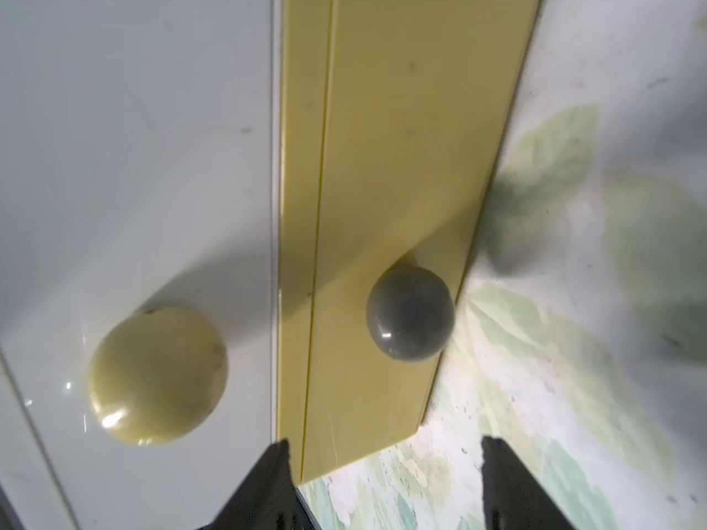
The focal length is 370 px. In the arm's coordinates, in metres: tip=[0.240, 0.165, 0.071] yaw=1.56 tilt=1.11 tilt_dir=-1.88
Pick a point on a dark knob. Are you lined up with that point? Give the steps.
Dark knob: at (410, 322)
Going straight down, the gripper lands at: (541, 392)
Gap right in the picture ≈ -0.016 m
Gap up in the picture ≈ 0.024 m
Picture right, in the arm's axes = (cos(yaw), sin(yaw)) = (cos(1.56), sin(1.56)) = (0.011, 1.000)
Picture up, in the arm's axes = (-sin(yaw), cos(yaw)) = (-1.000, 0.011)
Move = gap right × picture right + gap up × picture up = -0.016 × (0.011, 1.000) + 0.024 × (-1.000, 0.011) = (-0.024, -0.016) m
Goal = tip + move = (0.240, 0.165) + (-0.024, -0.016) = (0.216, 0.149) m
Length of the move = √((-0.024)² + (-0.016)²) = 0.029 m
Lined up (within 0.02 m)? 0.029 ≥ 0.02, so no
